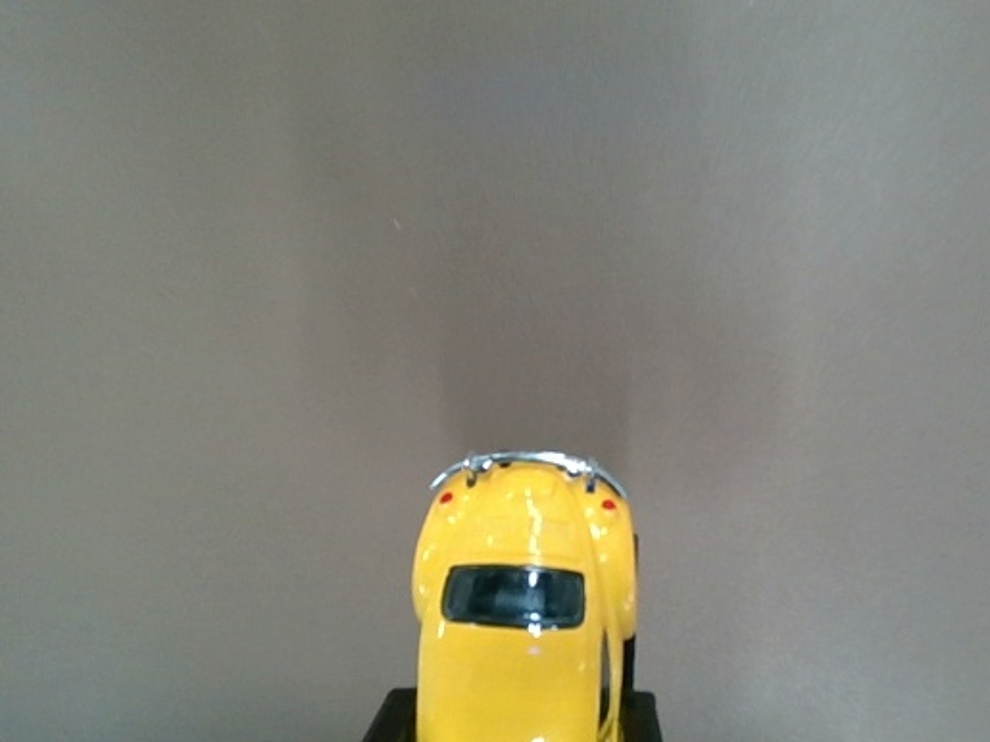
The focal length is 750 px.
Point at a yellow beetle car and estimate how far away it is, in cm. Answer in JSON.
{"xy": [523, 577], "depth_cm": 14.1}
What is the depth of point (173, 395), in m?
0.25
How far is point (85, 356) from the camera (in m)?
0.25
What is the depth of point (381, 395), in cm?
23.6
